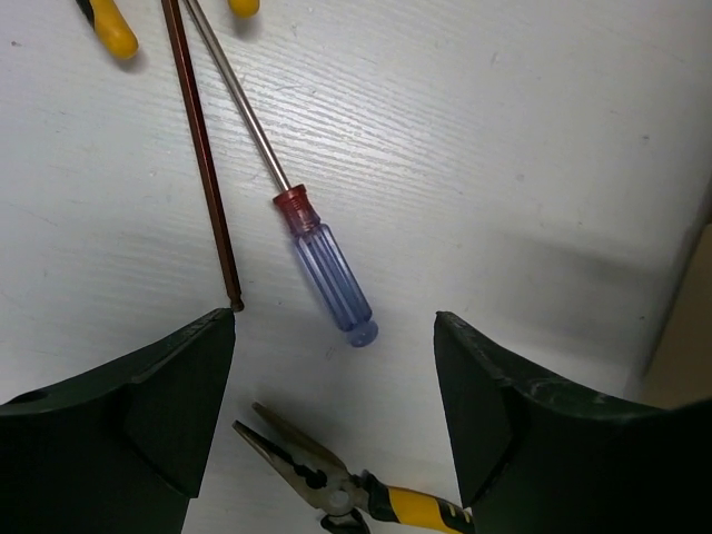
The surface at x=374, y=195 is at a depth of nineteen centimetres.
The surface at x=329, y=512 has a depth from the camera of twenty centimetres.
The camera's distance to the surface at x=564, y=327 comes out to twenty-two centimetres.
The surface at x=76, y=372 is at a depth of eighteen centimetres.
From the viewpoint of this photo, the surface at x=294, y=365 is twenty centimetres away.
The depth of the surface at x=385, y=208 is twenty centimetres.
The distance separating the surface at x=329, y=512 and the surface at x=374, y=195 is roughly fifteen centimetres.
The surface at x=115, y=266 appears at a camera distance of eighteen centimetres.
